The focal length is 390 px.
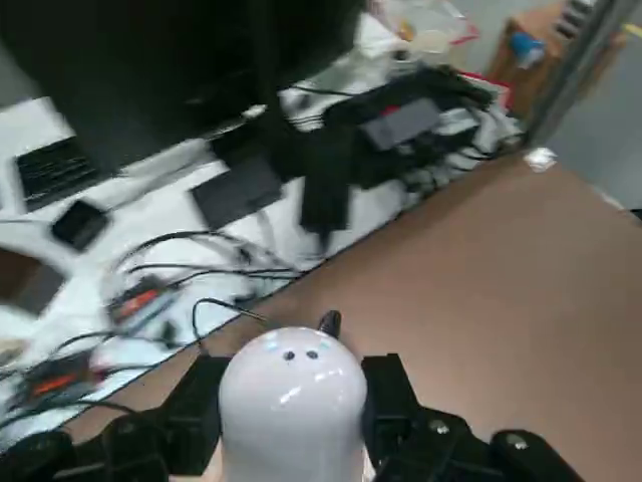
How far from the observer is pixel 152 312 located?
0.569 metres

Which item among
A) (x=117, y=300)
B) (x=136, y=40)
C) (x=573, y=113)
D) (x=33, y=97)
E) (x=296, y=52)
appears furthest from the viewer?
(x=573, y=113)

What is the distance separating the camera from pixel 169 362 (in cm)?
55.0

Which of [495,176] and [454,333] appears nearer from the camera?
[454,333]

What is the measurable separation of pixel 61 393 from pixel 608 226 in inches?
34.50

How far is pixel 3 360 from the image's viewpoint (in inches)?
21.72

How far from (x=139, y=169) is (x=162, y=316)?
0.308m

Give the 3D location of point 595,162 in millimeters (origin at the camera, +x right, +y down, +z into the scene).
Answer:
(1253, -384, 1777)

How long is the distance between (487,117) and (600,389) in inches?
20.74

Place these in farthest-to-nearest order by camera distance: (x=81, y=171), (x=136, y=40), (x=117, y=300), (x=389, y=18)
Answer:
(x=389, y=18)
(x=81, y=171)
(x=117, y=300)
(x=136, y=40)

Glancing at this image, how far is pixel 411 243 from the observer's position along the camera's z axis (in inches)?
25.27

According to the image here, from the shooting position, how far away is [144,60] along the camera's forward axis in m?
0.483

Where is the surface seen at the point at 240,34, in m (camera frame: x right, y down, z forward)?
(-0.113, -0.282, 0.517)

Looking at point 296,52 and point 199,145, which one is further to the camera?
point 199,145

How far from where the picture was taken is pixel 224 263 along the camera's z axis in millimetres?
631

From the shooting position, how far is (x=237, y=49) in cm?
53.8

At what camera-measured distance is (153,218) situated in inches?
26.70

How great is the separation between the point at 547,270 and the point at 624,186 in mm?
1490

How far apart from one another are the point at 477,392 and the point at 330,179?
1.259 ft

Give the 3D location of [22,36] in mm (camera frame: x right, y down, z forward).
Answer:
(-307, -212, 393)

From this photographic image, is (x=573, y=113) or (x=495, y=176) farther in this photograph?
(x=573, y=113)

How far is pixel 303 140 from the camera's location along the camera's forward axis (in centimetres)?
69.4

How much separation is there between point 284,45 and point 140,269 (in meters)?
0.417
